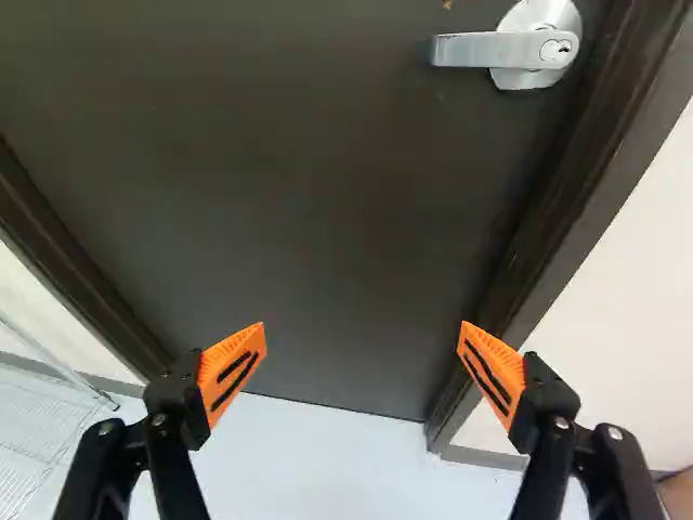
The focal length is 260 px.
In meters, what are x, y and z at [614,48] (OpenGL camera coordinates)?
(0.239, 0.204, -0.226)

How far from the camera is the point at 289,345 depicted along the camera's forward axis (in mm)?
645

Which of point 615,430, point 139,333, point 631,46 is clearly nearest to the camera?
point 615,430

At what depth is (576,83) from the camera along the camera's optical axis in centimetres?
26.3

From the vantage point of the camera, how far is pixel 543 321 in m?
0.394

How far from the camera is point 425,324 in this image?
0.516 m

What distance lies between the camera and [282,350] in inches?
26.30

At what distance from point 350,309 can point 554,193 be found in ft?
1.218

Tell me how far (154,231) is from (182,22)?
335 mm

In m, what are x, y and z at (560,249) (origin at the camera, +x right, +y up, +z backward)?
(0.251, 0.025, -0.316)

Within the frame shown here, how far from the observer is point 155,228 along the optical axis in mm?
468

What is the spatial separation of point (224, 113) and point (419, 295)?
400 millimetres

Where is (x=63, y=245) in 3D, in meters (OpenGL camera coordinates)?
(-0.584, 0.049, -0.502)

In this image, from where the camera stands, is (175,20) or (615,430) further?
(175,20)

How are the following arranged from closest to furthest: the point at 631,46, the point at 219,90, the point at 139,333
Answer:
the point at 631,46
the point at 219,90
the point at 139,333

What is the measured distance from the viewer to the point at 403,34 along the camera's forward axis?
0.844 feet

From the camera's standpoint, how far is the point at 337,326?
1.853 feet

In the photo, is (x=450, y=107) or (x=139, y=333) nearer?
(x=450, y=107)

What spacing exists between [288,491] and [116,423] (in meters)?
0.836

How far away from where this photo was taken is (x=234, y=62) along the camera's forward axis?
0.293m

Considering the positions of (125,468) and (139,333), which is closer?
(125,468)

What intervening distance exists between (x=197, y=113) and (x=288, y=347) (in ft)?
1.681

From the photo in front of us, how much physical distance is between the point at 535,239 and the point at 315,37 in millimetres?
356
